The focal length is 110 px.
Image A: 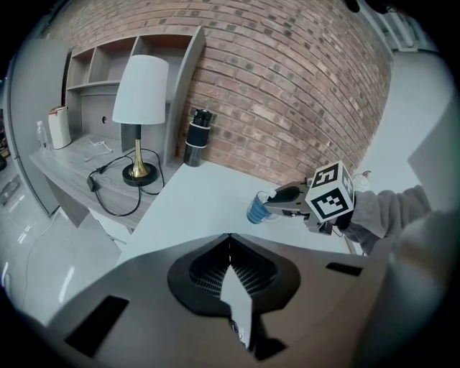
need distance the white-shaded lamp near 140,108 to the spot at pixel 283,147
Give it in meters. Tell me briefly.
~0.631m
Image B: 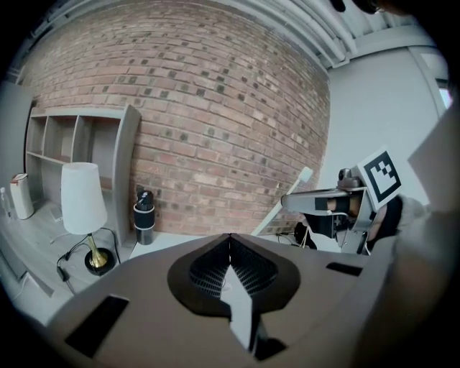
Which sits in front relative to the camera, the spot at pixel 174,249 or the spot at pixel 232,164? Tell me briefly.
The spot at pixel 174,249 is nearer.
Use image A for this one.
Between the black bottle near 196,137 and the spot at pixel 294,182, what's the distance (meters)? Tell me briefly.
0.385m or so.
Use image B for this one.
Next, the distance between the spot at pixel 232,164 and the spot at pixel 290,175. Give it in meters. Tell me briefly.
Straight line: 0.451m.
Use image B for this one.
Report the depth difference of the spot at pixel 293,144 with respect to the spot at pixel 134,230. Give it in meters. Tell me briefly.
Roughly 0.209m farther from the camera.
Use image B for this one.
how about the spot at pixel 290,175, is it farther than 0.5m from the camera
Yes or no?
yes
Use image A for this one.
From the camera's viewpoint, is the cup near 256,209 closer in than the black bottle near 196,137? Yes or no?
yes
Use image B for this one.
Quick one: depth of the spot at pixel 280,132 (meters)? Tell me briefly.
The depth is 0.607m.
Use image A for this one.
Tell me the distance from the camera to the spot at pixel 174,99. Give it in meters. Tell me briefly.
About 0.307m from the camera.
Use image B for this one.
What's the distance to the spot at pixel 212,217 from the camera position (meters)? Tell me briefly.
Its depth is about 0.595m.
